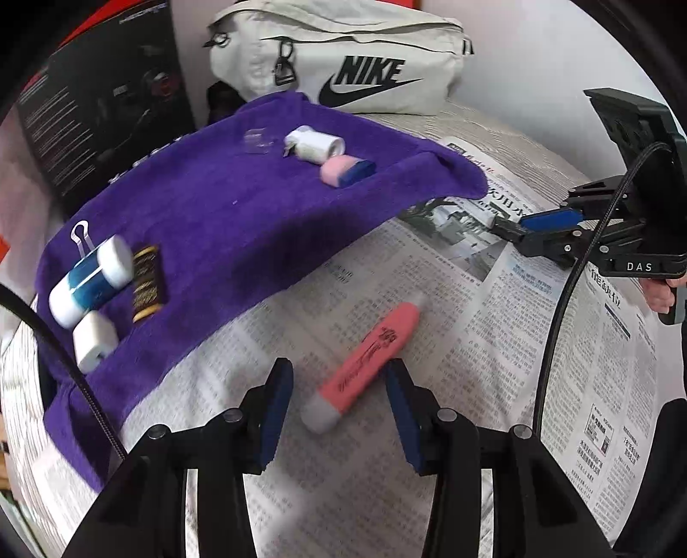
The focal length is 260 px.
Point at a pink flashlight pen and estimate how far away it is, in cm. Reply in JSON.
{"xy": [337, 394], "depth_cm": 11.0}
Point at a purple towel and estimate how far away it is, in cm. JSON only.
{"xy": [239, 225], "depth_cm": 17.2}
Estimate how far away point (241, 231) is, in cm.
16.9
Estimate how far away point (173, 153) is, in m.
0.201
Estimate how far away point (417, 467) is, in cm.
6.3
